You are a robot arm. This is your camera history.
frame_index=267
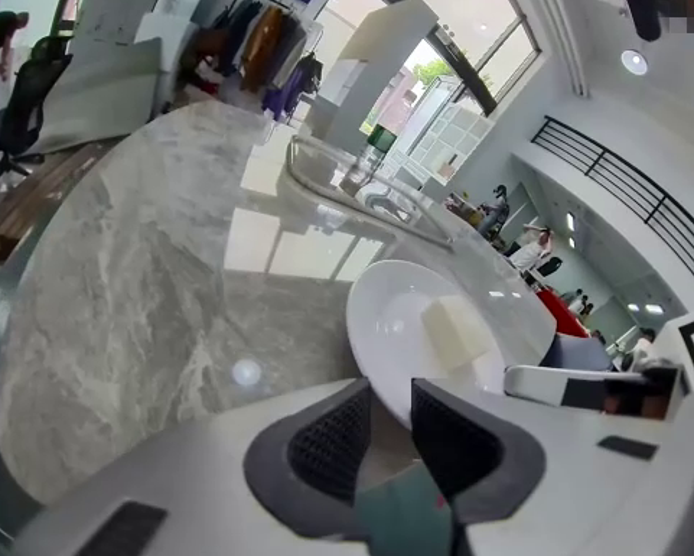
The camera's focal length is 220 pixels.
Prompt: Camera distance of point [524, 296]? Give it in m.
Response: 0.54

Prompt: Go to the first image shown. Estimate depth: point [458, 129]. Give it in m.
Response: 2.49

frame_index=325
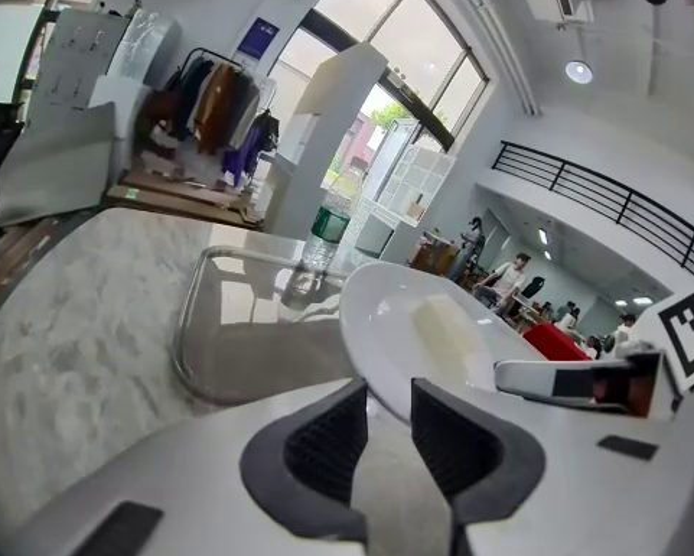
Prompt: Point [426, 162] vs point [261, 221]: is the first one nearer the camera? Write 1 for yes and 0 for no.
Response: 0

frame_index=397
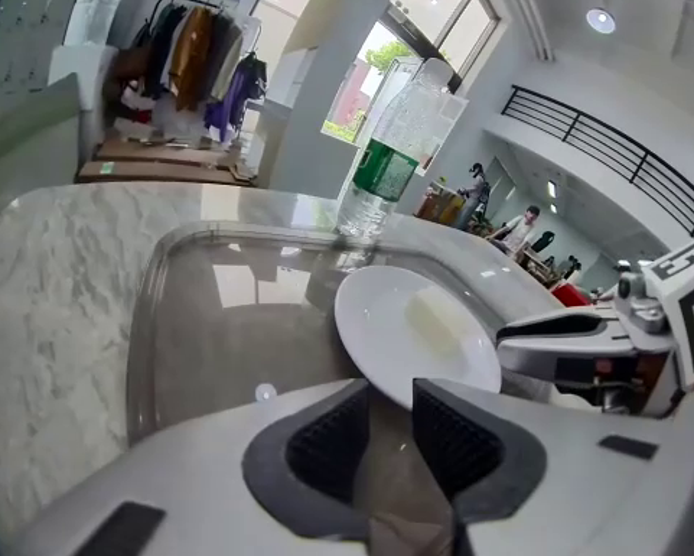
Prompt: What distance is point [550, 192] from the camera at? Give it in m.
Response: 3.69

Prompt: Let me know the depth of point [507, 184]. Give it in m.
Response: 4.77

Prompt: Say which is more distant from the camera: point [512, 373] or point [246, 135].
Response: point [246, 135]

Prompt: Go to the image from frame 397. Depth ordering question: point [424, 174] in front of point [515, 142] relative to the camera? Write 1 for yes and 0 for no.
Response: 1

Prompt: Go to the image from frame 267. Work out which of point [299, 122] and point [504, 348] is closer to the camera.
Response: point [504, 348]

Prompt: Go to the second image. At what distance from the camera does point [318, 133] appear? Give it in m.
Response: 1.41

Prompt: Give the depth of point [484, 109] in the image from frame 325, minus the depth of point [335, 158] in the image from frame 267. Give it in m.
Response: 2.68

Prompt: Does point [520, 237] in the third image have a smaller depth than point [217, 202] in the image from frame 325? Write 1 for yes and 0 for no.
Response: 0

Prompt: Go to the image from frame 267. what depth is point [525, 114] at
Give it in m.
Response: 2.81

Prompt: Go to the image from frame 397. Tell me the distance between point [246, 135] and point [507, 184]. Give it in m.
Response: 6.31

